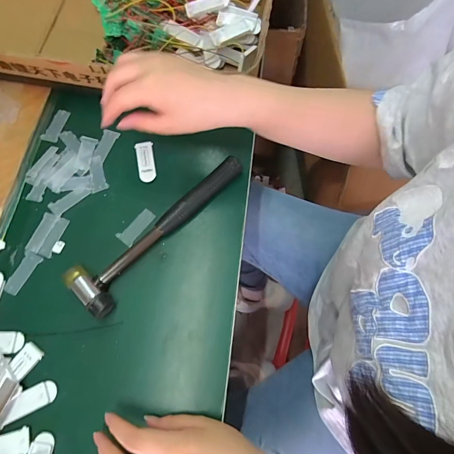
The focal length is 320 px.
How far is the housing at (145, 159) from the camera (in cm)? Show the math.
Edges: (143, 142), (149, 182)
Real size ≈ 5.2 cm
Size in pixels = sqrt((149 - 143)^2 + (182 - 142)^2) = 40 px
Depth = focal length * real size / size in pixels = 320 * 5.2 / 40 = 41.6 cm
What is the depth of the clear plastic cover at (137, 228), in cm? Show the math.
Edges: (149, 210), (122, 242)
Real size ≈ 5.0 cm
Size in pixels = sqrt((149 - 122)^2 + (242 - 210)^2) = 42 px
Depth = focal length * real size / size in pixels = 320 * 5.0 / 42 = 38.1 cm
